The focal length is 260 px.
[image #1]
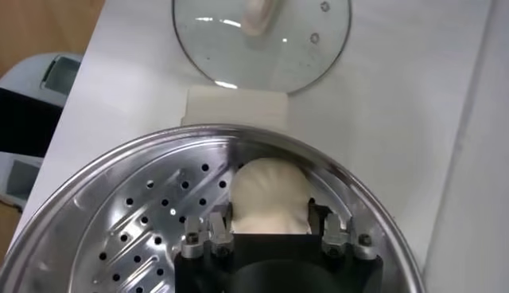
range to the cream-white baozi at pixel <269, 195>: 23 centimetres
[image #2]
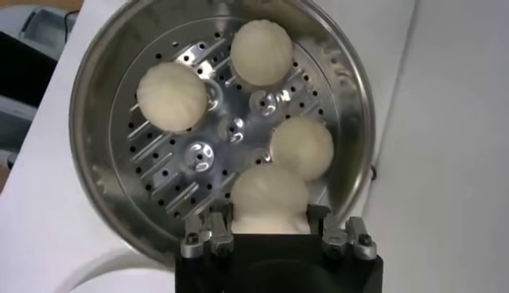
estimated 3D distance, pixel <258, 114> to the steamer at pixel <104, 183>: 18 centimetres
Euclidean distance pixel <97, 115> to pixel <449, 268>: 65 centimetres
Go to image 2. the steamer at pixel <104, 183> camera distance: 26 centimetres
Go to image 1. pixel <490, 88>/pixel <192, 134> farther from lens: pixel <490, 88>
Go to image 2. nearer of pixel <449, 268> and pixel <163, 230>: pixel <163, 230>
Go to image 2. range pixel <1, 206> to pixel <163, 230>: 32 centimetres
